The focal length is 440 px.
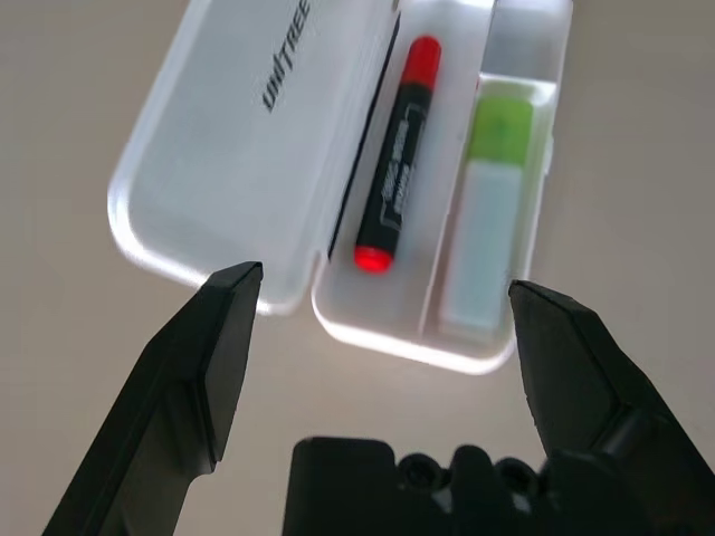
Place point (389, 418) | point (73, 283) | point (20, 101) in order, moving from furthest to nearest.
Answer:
point (20, 101) > point (73, 283) > point (389, 418)

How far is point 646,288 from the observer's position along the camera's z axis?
184 mm

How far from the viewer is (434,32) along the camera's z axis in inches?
9.14

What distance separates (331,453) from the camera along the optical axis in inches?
2.43

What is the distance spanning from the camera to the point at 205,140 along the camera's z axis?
14.2cm

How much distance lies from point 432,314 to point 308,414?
68 millimetres

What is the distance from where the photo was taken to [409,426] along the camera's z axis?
180 mm

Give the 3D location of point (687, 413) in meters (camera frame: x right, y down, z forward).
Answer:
(0.126, 0.055, 0.167)

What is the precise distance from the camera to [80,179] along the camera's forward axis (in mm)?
241

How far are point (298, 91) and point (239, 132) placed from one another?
41 mm

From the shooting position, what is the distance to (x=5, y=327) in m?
0.219

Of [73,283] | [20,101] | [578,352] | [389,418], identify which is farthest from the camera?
[20,101]

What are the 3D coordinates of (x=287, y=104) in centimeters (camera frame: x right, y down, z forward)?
(-2.8, -6.7, 17.7)

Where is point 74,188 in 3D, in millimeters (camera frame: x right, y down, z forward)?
(-155, -45, 240)

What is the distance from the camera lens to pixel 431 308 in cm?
19.0

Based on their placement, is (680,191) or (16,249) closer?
(680,191)

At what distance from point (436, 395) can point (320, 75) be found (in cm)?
14.7

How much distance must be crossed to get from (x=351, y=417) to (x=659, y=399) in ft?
0.417

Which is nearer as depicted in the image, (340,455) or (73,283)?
(340,455)

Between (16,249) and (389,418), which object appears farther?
(16,249)

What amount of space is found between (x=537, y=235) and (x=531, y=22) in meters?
0.118

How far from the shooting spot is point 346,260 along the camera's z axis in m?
0.199

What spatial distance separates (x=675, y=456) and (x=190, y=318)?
87 millimetres
